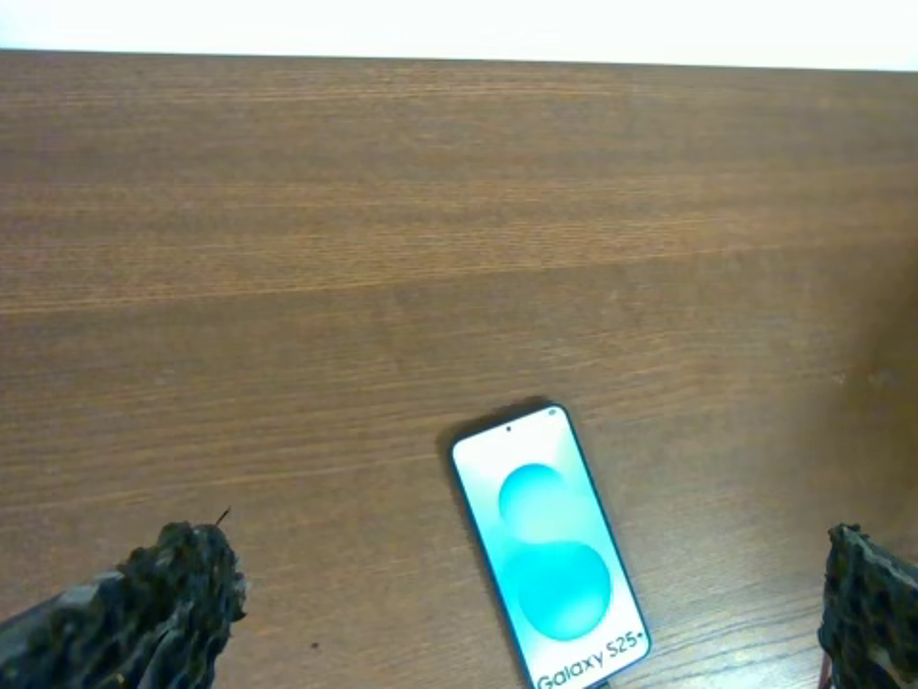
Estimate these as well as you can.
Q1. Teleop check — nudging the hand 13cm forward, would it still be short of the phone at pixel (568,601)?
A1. Yes.

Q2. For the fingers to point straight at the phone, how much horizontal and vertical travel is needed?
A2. Right: 1.6cm and down: 21.5cm.

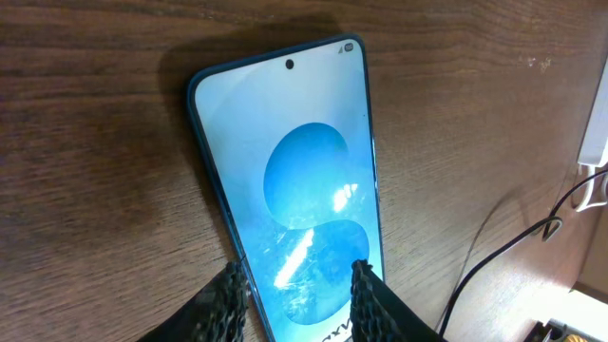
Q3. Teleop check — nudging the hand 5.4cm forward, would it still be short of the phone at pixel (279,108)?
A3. No.

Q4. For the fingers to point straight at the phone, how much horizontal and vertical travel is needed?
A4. Left: 0.8cm and up: 4.4cm.

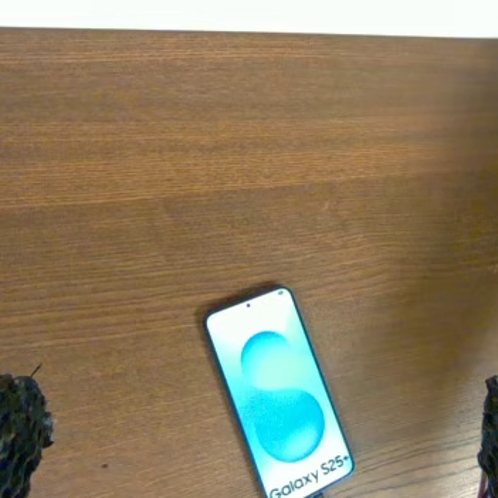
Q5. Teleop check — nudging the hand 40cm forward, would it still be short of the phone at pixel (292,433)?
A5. No.

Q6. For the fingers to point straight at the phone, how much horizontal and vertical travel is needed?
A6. Right: 1.6cm and down: 21.5cm.

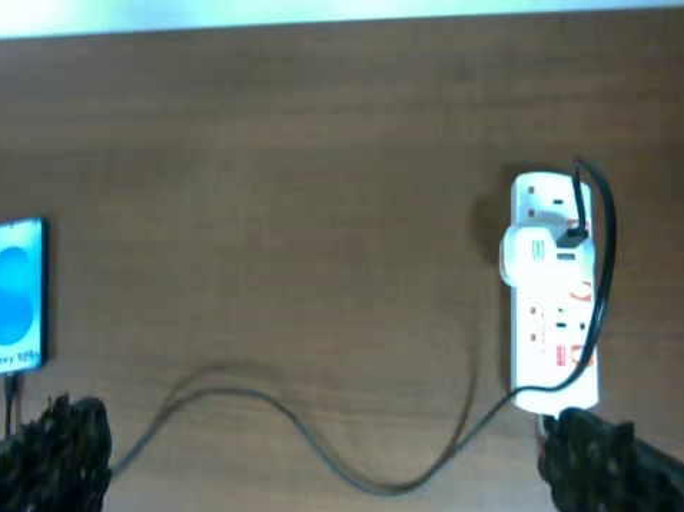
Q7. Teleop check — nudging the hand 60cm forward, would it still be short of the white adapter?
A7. No.

